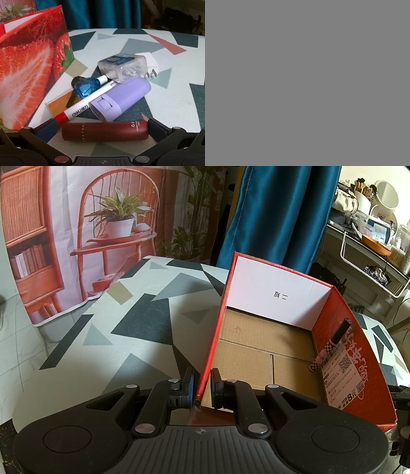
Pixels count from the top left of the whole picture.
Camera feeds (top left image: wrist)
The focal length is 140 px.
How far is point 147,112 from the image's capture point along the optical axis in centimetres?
18.9

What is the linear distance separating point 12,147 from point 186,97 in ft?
0.770

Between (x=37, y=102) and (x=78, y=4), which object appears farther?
(x=78, y=4)

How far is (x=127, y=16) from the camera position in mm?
583

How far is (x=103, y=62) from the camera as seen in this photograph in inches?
9.49

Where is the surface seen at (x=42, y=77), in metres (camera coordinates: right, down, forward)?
(-0.105, -0.010, 0.226)

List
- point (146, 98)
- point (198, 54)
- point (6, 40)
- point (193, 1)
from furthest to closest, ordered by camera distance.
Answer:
point (193, 1) > point (198, 54) > point (146, 98) > point (6, 40)

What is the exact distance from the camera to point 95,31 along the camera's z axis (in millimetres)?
461

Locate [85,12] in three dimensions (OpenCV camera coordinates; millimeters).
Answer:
(-66, -275, 485)

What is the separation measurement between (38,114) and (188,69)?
30.4cm

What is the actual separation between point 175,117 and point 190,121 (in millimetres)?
26

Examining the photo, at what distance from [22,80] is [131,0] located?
23.19 inches

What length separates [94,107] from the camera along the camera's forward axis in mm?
184

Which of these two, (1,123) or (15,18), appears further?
(15,18)

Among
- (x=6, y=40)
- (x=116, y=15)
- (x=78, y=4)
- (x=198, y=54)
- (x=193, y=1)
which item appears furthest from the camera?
(x=193, y=1)

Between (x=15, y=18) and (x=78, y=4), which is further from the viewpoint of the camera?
(x=78, y=4)

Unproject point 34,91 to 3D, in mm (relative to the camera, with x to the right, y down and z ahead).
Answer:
(-112, 14, 209)

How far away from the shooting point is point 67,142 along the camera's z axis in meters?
0.167

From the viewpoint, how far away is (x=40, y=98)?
225 mm

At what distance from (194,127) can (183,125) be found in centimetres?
1.9

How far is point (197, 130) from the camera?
0.149 m

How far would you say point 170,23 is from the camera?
74.5 centimetres

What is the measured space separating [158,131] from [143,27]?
858 mm
